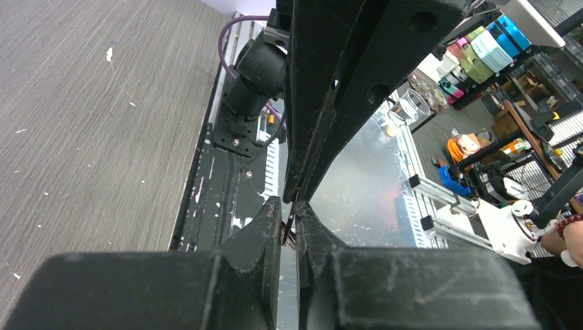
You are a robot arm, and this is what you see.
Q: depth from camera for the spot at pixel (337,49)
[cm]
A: around 10.1 cm
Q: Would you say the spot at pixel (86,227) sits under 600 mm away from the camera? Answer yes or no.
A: yes
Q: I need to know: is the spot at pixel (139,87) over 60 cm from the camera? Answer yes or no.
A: no
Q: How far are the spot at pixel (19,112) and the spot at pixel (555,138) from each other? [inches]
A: around 152.6 in
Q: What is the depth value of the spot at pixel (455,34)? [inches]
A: around 45.3 in
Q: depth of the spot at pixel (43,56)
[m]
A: around 0.362 m
